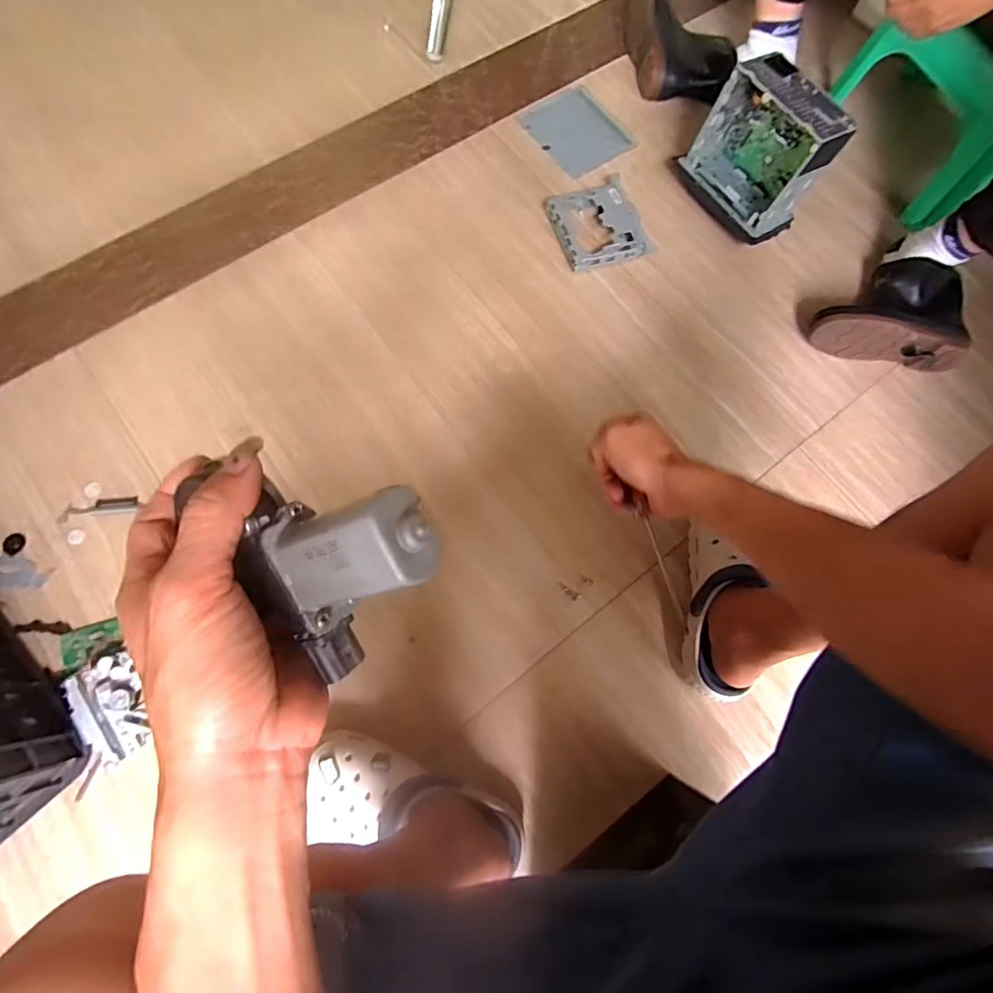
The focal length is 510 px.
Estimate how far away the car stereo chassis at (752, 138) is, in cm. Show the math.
Endpoints: (808, 78), (711, 216)
Real size ≈ 27.6 cm
Apparent size = √((808 − 711)² + (216 − 78)²) = 169 px
Distance from the camera = focal length × real size ÷ apparent size = 510 × 27.6 ÷ 169 = 83.3 cm
